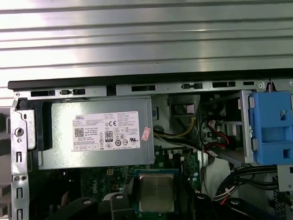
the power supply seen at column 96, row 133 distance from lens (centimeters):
21
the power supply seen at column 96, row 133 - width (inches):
3
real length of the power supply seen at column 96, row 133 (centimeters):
11
